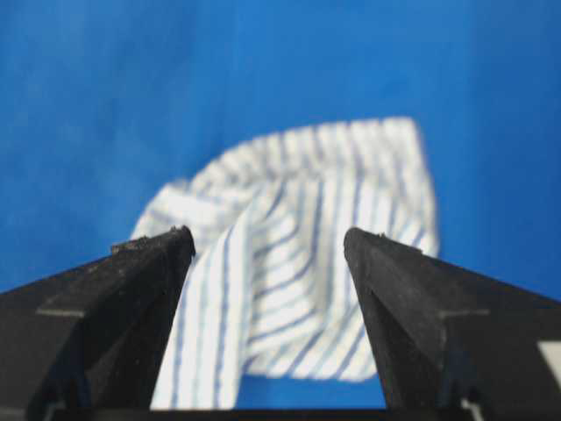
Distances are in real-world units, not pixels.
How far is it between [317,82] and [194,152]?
0.380 ft

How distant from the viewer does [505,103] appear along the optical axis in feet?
1.531

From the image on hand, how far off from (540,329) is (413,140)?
1.262ft

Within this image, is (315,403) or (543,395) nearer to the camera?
(543,395)

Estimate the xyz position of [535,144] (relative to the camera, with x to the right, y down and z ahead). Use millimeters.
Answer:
(208, -60, 458)

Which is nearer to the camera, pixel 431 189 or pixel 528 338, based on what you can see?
pixel 528 338

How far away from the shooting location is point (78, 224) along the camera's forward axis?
1.398ft

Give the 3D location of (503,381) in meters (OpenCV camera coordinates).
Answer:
(0.027, 0.020, 0.069)

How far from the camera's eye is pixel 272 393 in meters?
0.401

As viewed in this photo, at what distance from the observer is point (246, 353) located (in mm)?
372

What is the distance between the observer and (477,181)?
0.448 m

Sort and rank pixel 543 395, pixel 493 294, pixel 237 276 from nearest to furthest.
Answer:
pixel 543 395
pixel 493 294
pixel 237 276

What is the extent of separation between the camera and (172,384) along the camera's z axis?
366 millimetres

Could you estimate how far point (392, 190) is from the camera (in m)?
0.435

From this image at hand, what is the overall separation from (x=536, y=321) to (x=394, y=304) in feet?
0.106

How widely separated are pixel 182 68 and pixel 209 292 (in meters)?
0.198

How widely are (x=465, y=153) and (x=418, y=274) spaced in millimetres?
376

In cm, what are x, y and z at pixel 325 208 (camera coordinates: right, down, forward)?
(3.5, -0.8, 41.5)

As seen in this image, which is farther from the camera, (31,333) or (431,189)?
(431,189)

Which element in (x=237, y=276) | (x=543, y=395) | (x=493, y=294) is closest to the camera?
(x=543, y=395)

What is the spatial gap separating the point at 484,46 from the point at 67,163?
1.164ft

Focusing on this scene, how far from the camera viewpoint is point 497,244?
1.428ft

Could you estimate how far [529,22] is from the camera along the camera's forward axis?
0.491 metres
